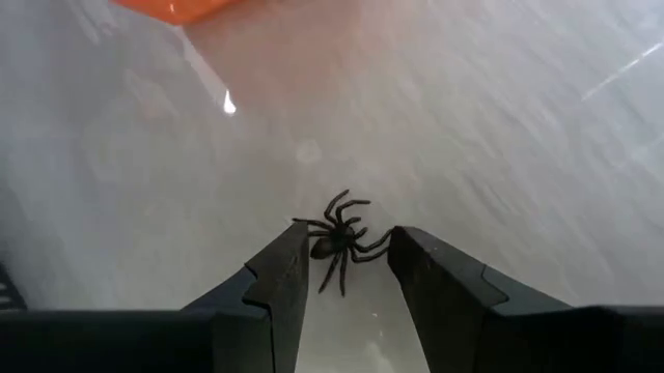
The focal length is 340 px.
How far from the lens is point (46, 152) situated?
14.2 centimetres

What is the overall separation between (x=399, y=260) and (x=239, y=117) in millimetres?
73

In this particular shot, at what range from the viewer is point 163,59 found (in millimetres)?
131

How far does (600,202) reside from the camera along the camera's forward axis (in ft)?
0.292

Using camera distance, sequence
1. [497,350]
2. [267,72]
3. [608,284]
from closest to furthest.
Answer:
[497,350]
[608,284]
[267,72]

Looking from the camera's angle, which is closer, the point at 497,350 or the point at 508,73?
the point at 497,350

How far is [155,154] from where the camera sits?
0.128 m

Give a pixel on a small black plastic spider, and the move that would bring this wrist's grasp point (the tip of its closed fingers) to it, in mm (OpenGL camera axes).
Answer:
(341, 240), offset (-6, 1, 3)

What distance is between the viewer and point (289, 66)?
11.6 cm

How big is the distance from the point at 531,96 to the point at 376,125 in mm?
45

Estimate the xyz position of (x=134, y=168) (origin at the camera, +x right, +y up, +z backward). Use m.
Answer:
(-0.075, 0.007, -0.130)

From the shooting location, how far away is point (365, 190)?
10.6 centimetres

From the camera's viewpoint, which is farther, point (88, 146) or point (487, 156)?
point (88, 146)

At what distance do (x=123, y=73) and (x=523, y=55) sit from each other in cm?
14.4

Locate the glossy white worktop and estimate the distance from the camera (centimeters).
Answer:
[498, 124], 9.7 centimeters

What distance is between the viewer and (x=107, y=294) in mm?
128

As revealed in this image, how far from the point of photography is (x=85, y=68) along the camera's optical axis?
141mm

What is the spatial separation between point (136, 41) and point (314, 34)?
7.6cm

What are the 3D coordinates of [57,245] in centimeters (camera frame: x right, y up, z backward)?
(-11.1, -2.4, -13.6)
